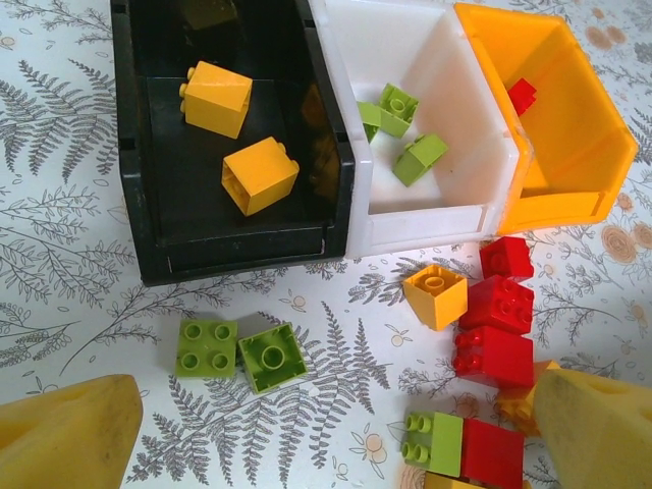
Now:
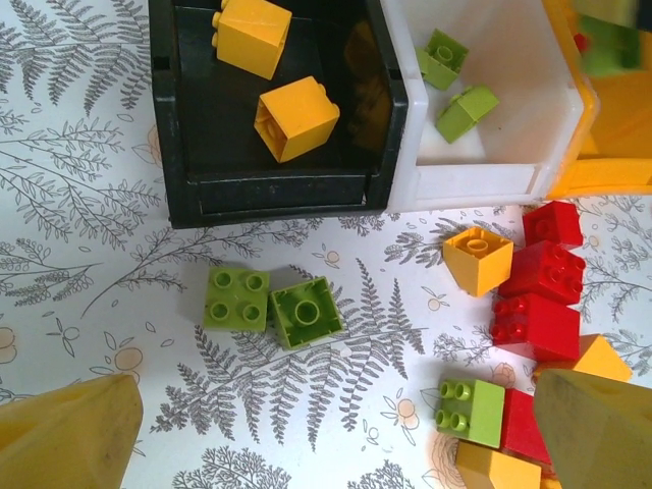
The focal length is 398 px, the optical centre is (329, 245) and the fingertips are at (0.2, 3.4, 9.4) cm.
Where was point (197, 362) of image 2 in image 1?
[171, 410]
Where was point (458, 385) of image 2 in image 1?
[420, 418]
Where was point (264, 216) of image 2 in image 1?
[230, 270]
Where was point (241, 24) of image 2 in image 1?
[206, 93]
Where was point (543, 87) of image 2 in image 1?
[483, 136]
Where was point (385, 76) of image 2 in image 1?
[334, 139]
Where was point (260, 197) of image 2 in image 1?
[225, 253]
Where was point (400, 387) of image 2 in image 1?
[367, 422]
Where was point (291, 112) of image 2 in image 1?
[253, 172]
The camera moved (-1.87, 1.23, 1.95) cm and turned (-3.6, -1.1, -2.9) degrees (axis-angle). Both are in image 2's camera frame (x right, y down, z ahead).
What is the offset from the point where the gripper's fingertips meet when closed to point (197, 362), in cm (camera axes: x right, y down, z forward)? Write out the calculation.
Same point in image 1: (171, 410)
Lens distortion: small
With the camera's turn undone = (171, 410) rotated by (3.6, 1.1, 2.9) degrees = (176, 373)
Disparity in x = 176 - 197 = -21 px
Pixels from centre = 176 - 329 = -153 px
Depth = (focal length · move right - pixels from centre · move ahead) / disparity = (398 · (-1.87) - (-153) · 1.95) / (-21) = (-744.26 - (-298.35)) / (-21) = -445.91 / (-21) = 21.2 cm
Right of the camera = (x - centre x) · depth / focal length = (197 - 329) · 21.2 / 398 = -7.0 cm
Down from the camera = (y - centre y) · depth / focal length = (362 - 245) · 21.2 / 398 = 6.2 cm
Offset = (right, down, depth) - fingertips = (-7.0, 6.2, 21.2) - (0.2, 3.4, 9.4) = (-7.2, 2.8, 11.8) cm
Between the fingers? no
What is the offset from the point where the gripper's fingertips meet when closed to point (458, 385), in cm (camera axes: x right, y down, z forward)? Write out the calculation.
Same point in image 1: (420, 418)
Lens distortion: small
With the camera's turn undone = (420, 418) rotated by (3.6, 1.1, 2.9) degrees = (418, 394)
Disparity in x = 418 - 458 = -40 px
Pixels from centre = 418 - 329 = 89 px
Depth = (focal length · move right - pixels from centre · move ahead) / disparity = (398 · (-1.87) - 89 · 1.95) / (-40) = (-744.26 - 173.55) / (-40) = -917.81 / (-40) = 22.9 cm
Right of the camera = (x - centre x) · depth / focal length = (458 - 329) · 22.9 / 398 = 7.4 cm
Down from the camera = (y - centre y) · depth / focal length = (385 - 245) · 22.9 / 398 = 8.1 cm
Offset = (right, down, depth) - fingertips = (7.4, 8.1, 22.9) - (0.2, 3.4, 9.4) = (7.2, 4.7, 13.5) cm
Between the fingers? no
